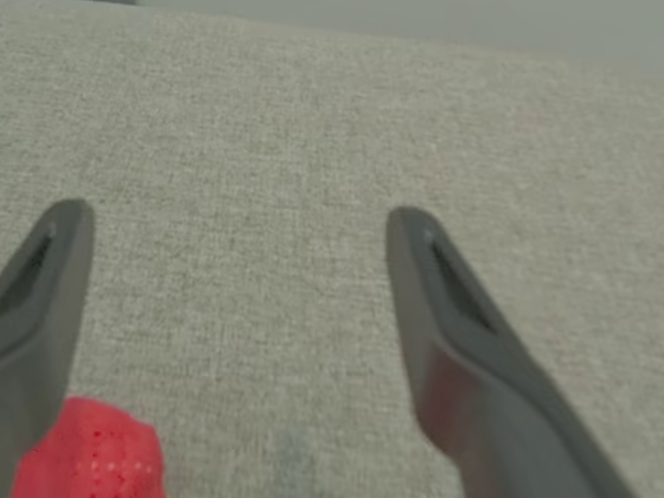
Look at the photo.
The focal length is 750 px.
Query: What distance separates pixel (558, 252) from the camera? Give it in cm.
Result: Looks like 21.2 cm.
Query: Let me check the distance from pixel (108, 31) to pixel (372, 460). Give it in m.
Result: Looks like 0.181 m.
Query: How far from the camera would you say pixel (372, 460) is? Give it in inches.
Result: Approximately 6.3 in.
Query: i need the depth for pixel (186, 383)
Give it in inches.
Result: 6.4 in.
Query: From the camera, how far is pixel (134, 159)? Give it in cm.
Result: Roughly 20.5 cm.
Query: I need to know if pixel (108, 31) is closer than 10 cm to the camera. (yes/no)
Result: No
